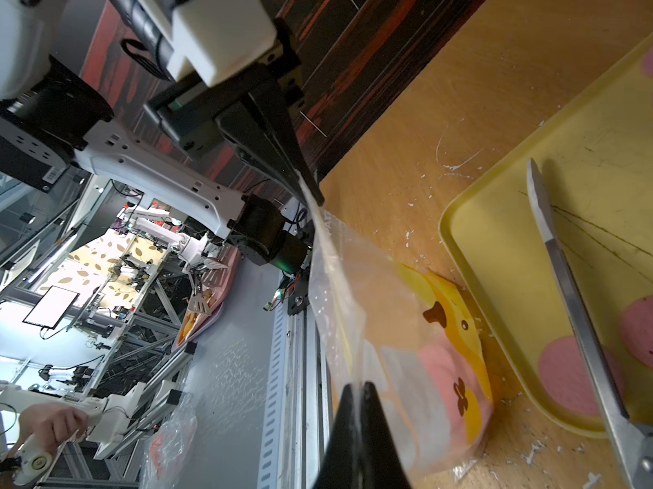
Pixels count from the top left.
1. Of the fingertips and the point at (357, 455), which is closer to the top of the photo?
the fingertips
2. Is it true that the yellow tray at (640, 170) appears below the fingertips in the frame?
no
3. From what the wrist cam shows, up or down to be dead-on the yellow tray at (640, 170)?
up
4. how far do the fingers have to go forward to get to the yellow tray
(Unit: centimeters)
14.1 centimeters
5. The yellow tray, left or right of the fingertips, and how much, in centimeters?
right: 21.0 centimeters
